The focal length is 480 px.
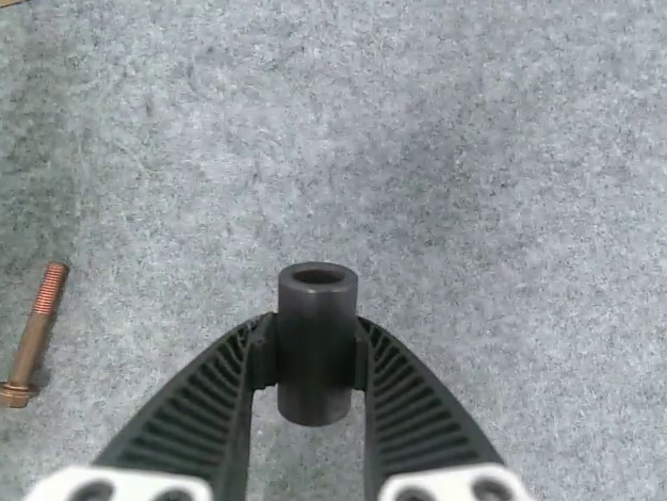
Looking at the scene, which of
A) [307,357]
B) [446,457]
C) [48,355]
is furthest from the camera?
[48,355]

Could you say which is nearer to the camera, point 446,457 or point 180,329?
point 446,457

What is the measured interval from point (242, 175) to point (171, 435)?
0.204 meters

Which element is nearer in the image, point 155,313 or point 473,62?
point 155,313

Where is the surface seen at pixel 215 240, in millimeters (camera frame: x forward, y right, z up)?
(270, -66, 6)

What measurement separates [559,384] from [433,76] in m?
0.193

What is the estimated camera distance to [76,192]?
268mm

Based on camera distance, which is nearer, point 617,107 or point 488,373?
point 488,373

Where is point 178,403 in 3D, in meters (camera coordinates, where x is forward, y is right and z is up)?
(0.095, -0.030, -0.030)

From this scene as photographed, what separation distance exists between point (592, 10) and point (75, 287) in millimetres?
347

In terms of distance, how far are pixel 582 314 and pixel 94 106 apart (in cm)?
30.2

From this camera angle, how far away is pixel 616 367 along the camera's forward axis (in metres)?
0.274

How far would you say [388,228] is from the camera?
0.275 meters

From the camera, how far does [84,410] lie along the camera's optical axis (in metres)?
0.257

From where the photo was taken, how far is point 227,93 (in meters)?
0.279

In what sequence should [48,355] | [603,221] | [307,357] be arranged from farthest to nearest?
1. [603,221]
2. [48,355]
3. [307,357]

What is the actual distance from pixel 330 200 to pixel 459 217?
0.076 meters

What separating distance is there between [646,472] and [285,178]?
0.868 feet

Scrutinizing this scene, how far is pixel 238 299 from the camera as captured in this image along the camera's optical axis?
0.876ft

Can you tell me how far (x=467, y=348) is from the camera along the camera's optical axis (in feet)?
0.888

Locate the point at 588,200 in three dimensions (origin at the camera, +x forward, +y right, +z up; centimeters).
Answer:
(28.3, 15.2, 2.9)

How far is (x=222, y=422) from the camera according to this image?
0.092 m

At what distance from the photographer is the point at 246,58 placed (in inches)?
11.08
